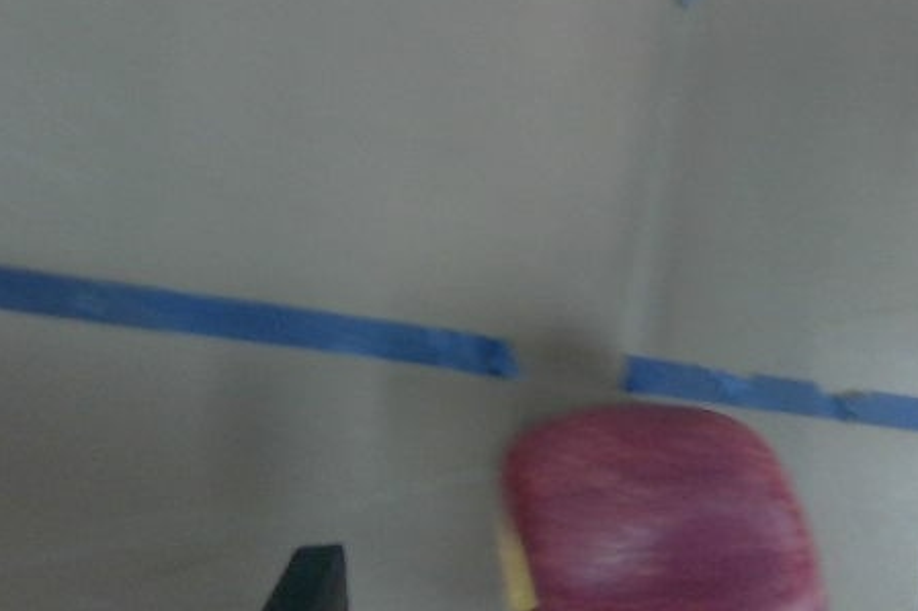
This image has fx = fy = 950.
<question>How far from the tips of my gripper is the red apple?</question>
<answer>about 5.3 cm</answer>
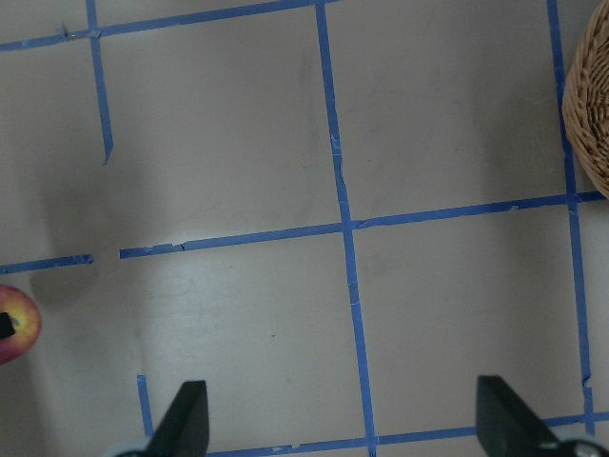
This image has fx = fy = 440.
<question>How far from the tips of my gripper is the red apple?</question>
<answer>about 38.9 cm</answer>
